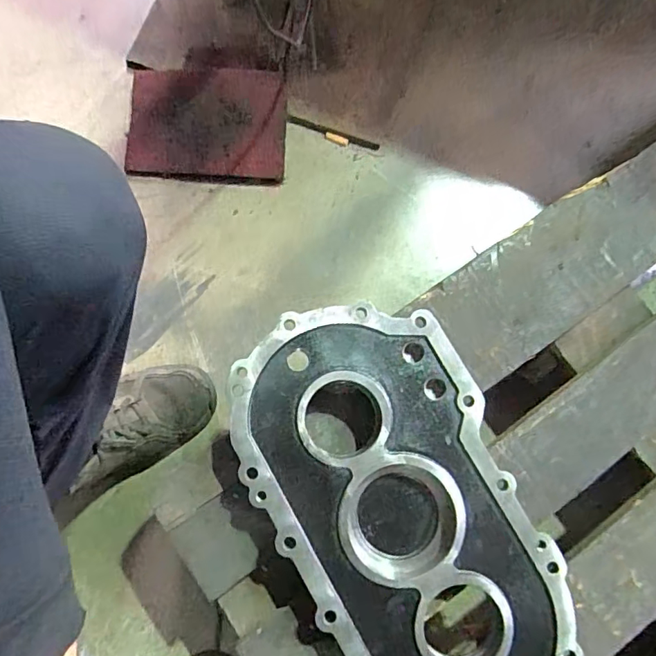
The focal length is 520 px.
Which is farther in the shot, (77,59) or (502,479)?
(77,59)

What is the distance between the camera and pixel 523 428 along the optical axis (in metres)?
0.536

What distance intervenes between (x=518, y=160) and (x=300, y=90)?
338mm

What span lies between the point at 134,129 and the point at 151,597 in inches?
24.58

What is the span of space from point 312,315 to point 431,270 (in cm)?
27.1

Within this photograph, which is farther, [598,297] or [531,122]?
[531,122]

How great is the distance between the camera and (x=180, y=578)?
24.35 inches

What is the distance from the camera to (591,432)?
0.538 m

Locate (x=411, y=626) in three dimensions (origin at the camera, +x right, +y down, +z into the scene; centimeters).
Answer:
(7.4, 26.5, 46.1)

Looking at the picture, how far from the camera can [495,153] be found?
30.08 inches

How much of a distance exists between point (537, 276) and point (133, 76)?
634 millimetres

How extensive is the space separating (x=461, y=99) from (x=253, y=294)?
1.357ft

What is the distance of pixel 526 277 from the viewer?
0.569 m

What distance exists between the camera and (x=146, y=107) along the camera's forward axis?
0.752 metres

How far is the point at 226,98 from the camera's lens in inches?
29.40

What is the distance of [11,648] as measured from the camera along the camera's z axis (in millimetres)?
190

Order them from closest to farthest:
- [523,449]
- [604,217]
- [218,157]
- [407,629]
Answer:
1. [407,629]
2. [523,449]
3. [604,217]
4. [218,157]

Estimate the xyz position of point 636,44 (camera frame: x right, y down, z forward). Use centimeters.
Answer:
(46.3, -42.5, 77.9)

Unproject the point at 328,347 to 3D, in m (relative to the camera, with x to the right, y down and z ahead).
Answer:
(0.000, 0.018, 0.505)

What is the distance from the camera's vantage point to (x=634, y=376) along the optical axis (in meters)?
0.551

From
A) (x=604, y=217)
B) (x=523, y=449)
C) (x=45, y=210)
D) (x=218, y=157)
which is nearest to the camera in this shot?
(x=45, y=210)

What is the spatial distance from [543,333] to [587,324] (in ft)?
0.219

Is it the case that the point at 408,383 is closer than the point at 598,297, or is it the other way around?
the point at 408,383
